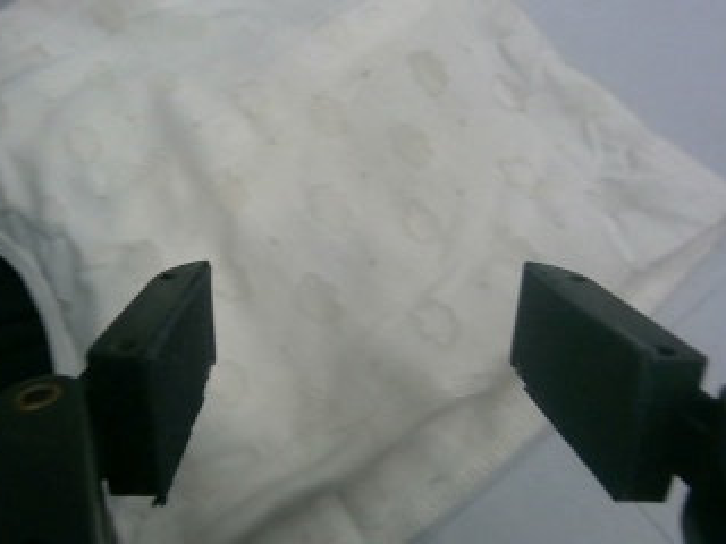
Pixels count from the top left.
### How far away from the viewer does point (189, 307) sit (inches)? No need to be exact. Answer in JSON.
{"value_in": 3}

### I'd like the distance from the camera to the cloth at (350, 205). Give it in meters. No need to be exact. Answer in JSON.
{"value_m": 0.19}

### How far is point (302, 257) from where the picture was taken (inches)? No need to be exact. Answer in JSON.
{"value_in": 7}

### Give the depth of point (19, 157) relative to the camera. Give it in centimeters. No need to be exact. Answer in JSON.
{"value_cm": 19}

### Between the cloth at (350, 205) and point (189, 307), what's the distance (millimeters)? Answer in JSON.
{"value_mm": 109}

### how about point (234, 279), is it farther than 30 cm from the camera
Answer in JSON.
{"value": false}

